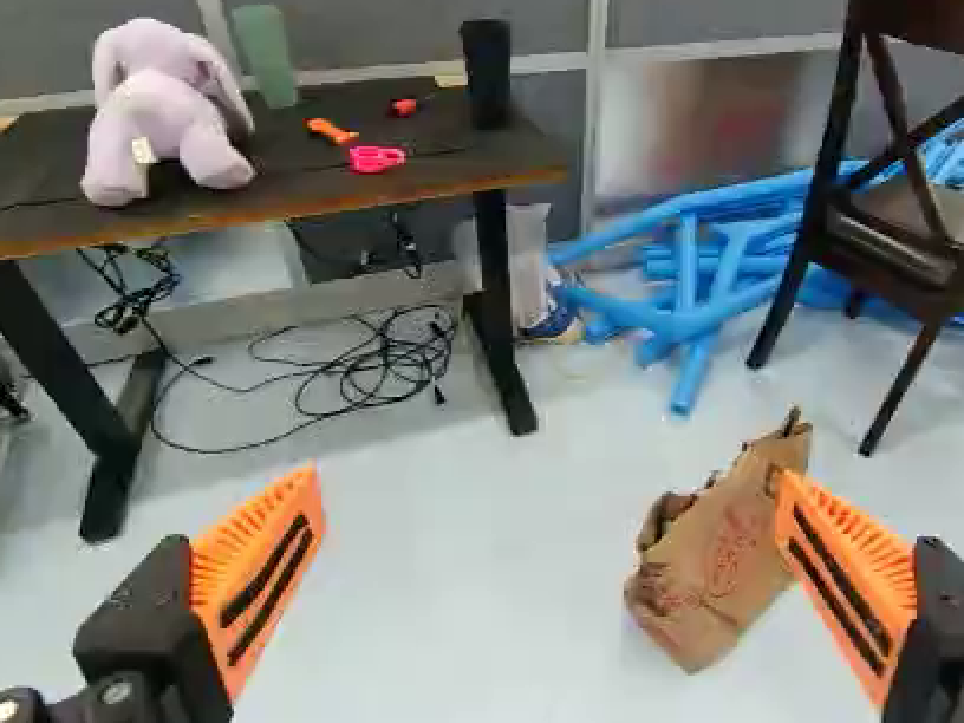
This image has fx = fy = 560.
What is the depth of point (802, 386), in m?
1.501
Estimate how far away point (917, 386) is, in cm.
150.7
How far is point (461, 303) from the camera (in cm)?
176.1
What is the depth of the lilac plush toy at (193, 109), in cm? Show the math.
True span: about 22.0 cm
Endpoints: (97, 114), (245, 107)
Apparent span = sqrt((245 - 97)^2 + (114 - 107)^2) = 148 px
Depth = focal length * true span / apparent span = 560 * 22.0 / 148 = 83.2 cm
